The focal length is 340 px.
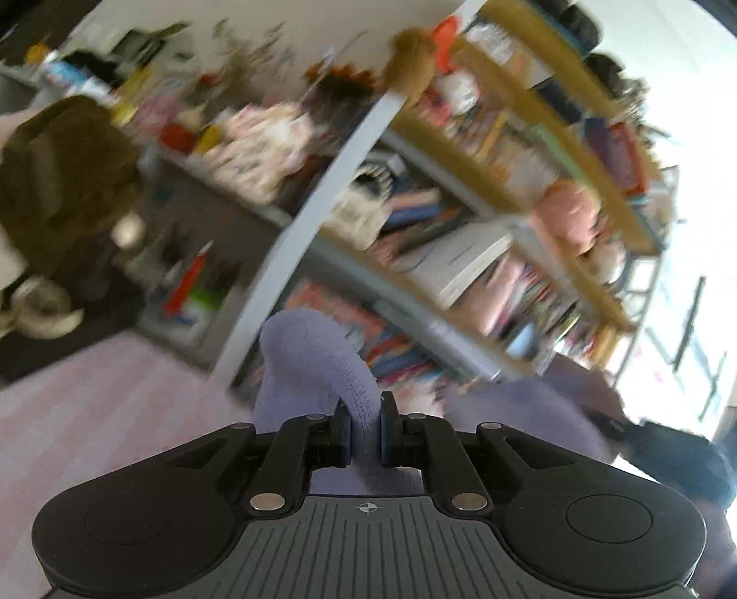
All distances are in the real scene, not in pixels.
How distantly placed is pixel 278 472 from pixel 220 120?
26.47 inches

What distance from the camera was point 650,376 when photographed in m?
1.359

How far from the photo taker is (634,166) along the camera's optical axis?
2.229 ft

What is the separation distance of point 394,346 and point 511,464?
65.7cm

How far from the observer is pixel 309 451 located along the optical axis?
8.7cm

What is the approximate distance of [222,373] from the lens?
545 millimetres

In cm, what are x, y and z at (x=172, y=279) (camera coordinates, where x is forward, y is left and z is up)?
(64.3, 41.6, 8.1)

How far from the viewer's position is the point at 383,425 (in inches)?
3.96

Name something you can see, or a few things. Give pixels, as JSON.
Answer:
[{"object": "window", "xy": [691, 258]}]

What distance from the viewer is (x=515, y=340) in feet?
2.313

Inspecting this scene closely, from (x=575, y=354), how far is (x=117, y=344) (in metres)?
0.977

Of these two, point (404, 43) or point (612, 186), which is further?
point (612, 186)

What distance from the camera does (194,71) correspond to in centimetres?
66.4

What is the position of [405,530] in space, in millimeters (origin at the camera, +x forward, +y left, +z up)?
(52, -6, -37)

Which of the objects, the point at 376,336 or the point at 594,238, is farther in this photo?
the point at 594,238

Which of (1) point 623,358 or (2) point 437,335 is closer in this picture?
(2) point 437,335

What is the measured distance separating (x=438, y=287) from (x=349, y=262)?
0.630ft

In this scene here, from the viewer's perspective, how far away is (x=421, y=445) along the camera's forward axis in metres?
0.090
